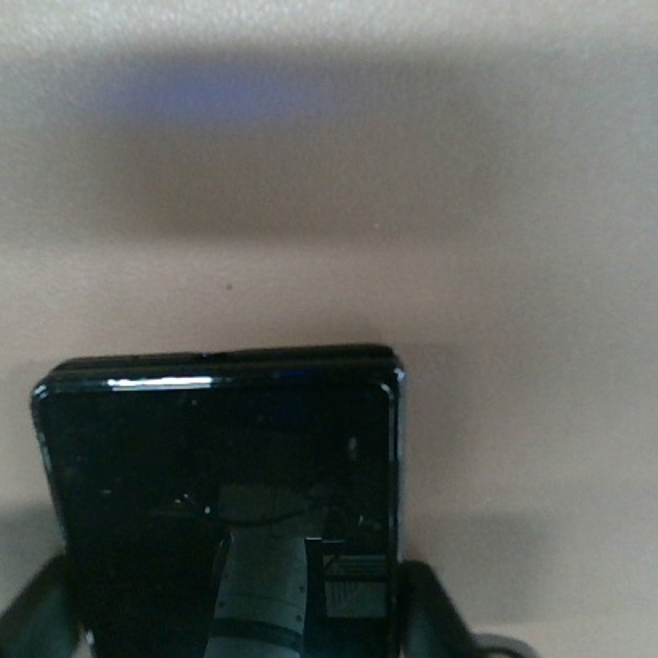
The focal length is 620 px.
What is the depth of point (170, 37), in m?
0.098
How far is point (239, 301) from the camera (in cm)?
11.6
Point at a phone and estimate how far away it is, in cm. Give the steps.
Position in the image: (224, 484)
Edges: (66, 549), (399, 537)
Size in the image = √((399 - 66)² + (549 - 537)²) = 333 px
True size ≈ 7.0 cm
Distance from the camera = focal length × true size / size in the image = 620 × 7.0 / 333 = 13.0 cm
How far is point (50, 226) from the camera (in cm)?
11.1
